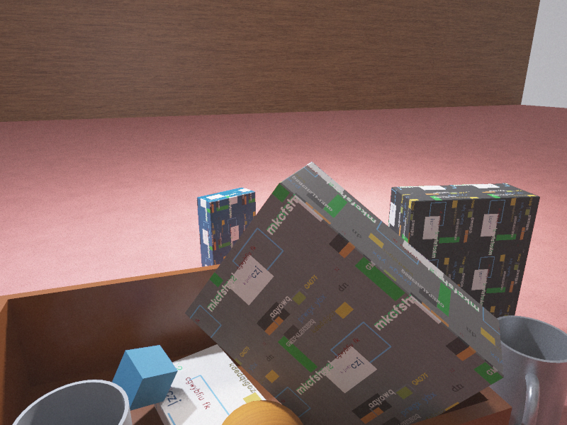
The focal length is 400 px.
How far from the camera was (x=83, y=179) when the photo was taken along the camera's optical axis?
1.420 meters

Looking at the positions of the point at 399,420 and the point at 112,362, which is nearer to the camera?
the point at 399,420

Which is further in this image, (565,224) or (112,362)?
(565,224)

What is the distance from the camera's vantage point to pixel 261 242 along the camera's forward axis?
0.299 metres

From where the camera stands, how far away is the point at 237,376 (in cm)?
45.7

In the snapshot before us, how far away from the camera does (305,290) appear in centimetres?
29.8

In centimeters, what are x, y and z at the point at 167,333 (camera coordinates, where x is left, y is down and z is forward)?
(14.6, 15.3, 50.6)

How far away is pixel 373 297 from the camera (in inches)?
10.86

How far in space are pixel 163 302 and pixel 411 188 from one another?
33.4 cm

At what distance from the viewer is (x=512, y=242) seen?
1.563 feet

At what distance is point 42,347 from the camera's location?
18.10 inches

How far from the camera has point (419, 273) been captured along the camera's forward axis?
0.293 m

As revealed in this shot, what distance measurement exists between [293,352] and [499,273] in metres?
0.306

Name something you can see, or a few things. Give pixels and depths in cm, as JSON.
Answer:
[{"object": "box", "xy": [345, 313], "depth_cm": 29.0}, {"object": "cube", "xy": [145, 375], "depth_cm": 38.8}]

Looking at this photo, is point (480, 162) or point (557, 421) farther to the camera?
point (480, 162)

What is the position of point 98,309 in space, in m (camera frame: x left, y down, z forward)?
(0.215, 0.112, 0.467)

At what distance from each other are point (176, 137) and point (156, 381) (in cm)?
212.9

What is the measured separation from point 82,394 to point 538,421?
42.0 centimetres
